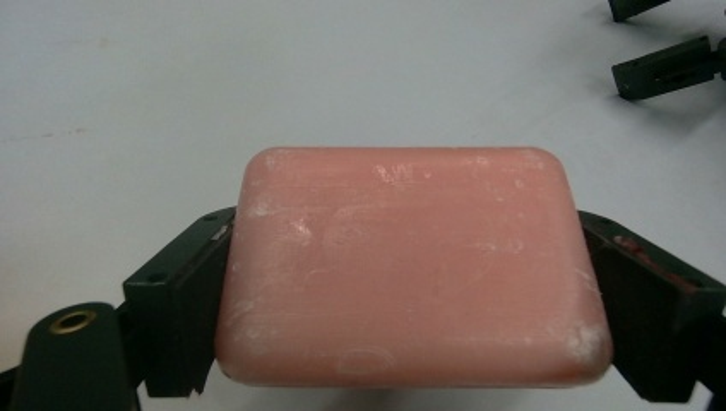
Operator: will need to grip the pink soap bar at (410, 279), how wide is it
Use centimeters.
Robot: ~4.9 cm
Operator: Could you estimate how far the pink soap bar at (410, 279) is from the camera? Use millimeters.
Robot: ~72 mm
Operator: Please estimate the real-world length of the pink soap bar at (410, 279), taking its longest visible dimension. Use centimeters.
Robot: ~7.3 cm
